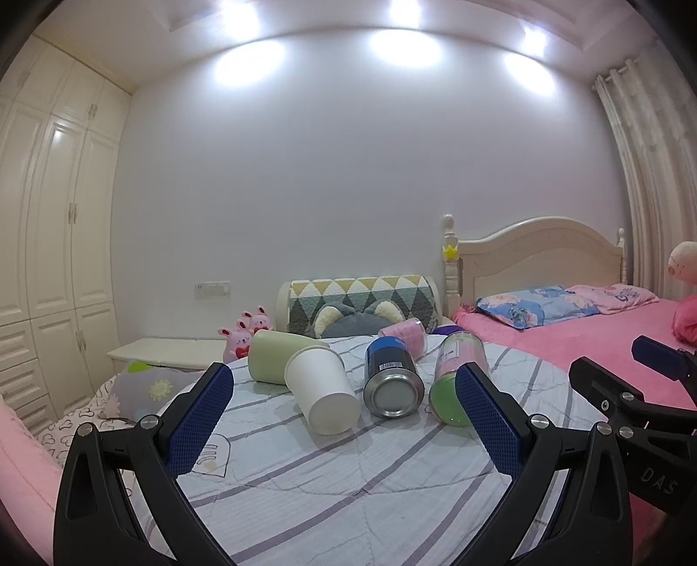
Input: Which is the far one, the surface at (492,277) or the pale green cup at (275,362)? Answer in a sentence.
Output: The surface at (492,277) is further.
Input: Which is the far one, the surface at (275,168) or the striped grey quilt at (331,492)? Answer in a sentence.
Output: The surface at (275,168) is further.
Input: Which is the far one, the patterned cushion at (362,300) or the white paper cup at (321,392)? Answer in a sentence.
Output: The patterned cushion is further.
